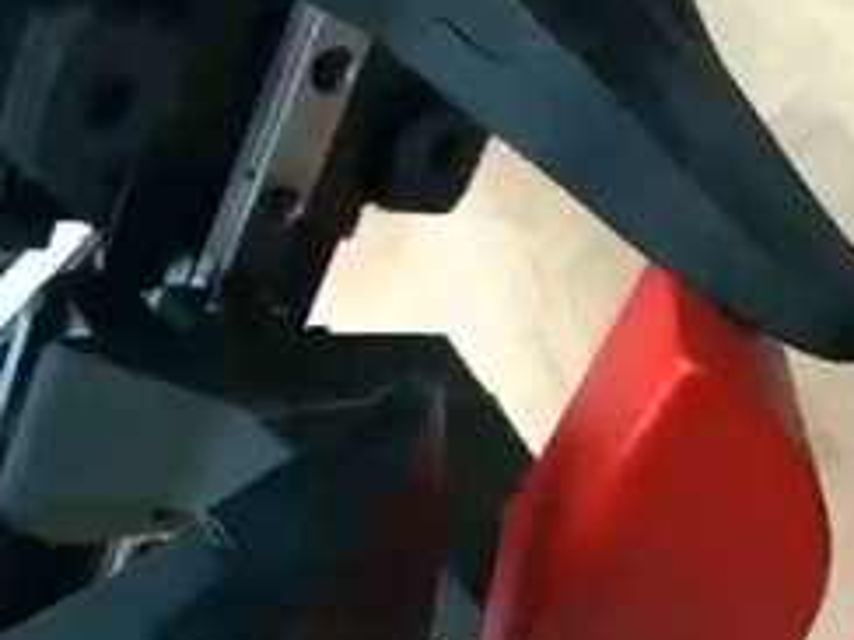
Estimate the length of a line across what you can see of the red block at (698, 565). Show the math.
Real span ≈ 2.5 cm
Edges: (534, 473), (806, 625)
Span in pixels = √((806 - 534)² + (625 - 473)²) = 312 px
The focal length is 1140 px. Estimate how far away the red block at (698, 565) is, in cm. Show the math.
Distance from the camera = focal length · real span / span in pixels = 1140 · 2.5 / 312 = 9.1 cm
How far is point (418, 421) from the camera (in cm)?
9.2
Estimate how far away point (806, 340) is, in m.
0.094
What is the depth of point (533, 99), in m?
0.103
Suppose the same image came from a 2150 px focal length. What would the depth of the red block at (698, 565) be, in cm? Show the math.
Distance from the camera = focal length · real span / span in pixels = 2150 · 2.5 / 312 = 17.2 cm
